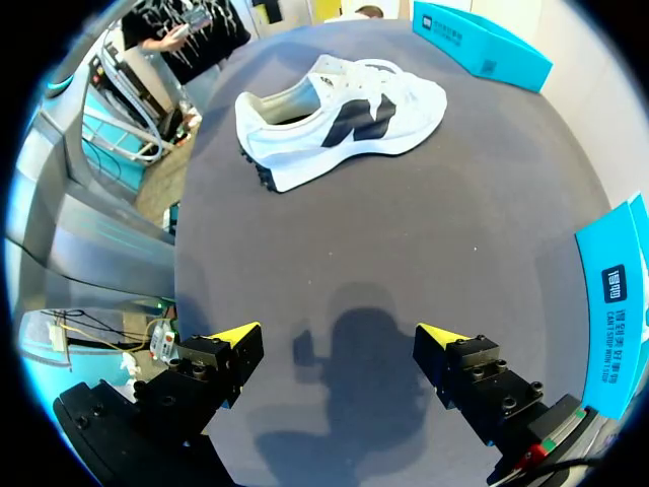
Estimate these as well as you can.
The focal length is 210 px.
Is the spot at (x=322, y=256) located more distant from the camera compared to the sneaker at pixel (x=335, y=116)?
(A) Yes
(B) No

(A)

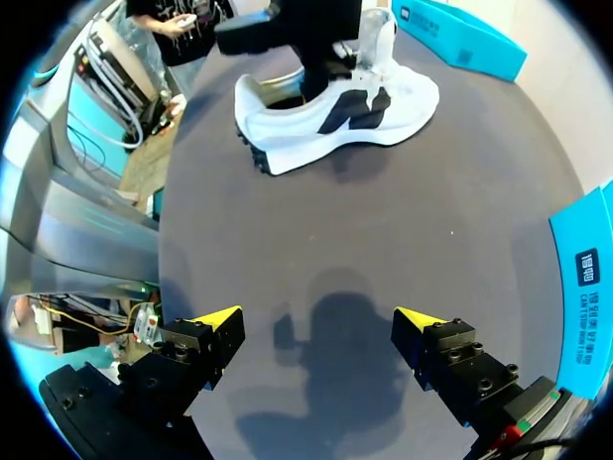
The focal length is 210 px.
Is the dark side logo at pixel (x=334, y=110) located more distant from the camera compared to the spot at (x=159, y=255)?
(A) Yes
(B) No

(B)

